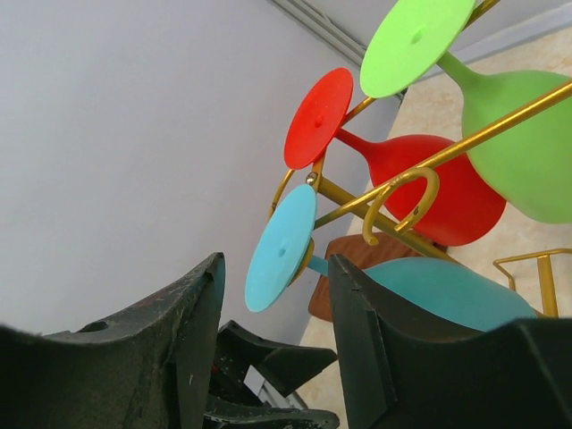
**Question:** What's the depth of the spot at pixel (292, 37) in this frame?
A: 1561 millimetres
B: 173 millimetres
C: 360 millimetres
D: 749 millimetres
**Answer:** D

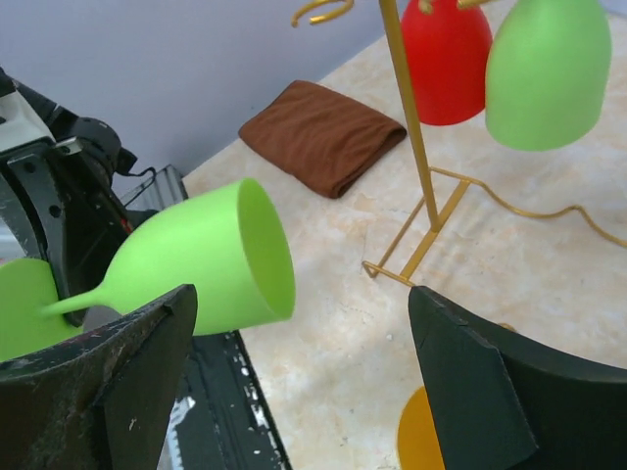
**Question:** What's the depth of the spot at pixel (406, 419) in this frame?
A: 72 millimetres
B: 240 millimetres
C: 40 millimetres
D: 132 millimetres
**Answer:** B

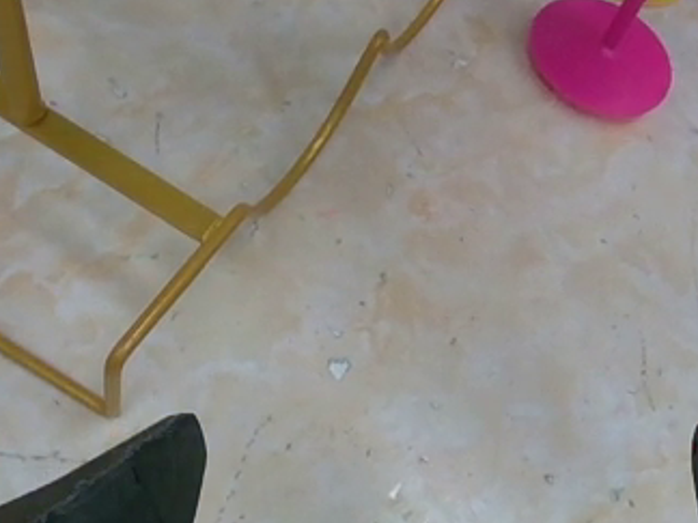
**Question:** What's the depth of the spot at pixel (645, 347) in this frame?
A: 347 millimetres
B: 628 millimetres
C: 192 millimetres
D: 106 millimetres
**Answer:** A

